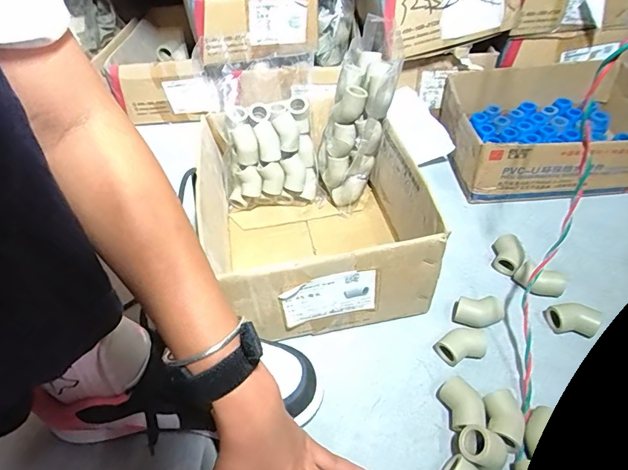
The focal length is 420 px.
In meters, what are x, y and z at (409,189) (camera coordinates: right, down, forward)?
(0.109, -0.052, 0.474)

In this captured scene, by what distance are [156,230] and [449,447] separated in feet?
1.02

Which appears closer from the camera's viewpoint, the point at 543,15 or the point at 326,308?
the point at 326,308

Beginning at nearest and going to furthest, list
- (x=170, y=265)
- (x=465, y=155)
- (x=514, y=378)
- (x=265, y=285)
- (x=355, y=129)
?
(x=170, y=265)
(x=265, y=285)
(x=514, y=378)
(x=355, y=129)
(x=465, y=155)

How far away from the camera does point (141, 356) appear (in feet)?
1.09

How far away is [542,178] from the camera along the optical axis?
554 millimetres

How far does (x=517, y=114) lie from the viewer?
68.5cm

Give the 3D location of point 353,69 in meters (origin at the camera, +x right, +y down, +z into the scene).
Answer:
(0.049, -0.202, 0.509)

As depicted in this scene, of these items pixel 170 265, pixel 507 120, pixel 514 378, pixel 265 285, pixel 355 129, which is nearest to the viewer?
pixel 170 265

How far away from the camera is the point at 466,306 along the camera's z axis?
1.474ft

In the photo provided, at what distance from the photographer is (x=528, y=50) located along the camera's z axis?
2.342 feet

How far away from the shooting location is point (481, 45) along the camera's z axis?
641 millimetres

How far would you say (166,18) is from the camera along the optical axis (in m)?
0.92

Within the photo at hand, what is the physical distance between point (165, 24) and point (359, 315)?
2.721 feet

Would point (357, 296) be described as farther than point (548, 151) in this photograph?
No

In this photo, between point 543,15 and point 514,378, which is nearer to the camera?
point 514,378

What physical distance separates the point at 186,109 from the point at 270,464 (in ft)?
2.23

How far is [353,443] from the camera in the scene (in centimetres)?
37.8

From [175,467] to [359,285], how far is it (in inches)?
9.06

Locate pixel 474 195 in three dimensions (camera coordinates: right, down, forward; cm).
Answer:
(22.4, -5.6, 58.3)

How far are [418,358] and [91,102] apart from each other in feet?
1.21

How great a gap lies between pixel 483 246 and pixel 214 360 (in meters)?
0.39

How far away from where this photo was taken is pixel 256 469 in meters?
0.27
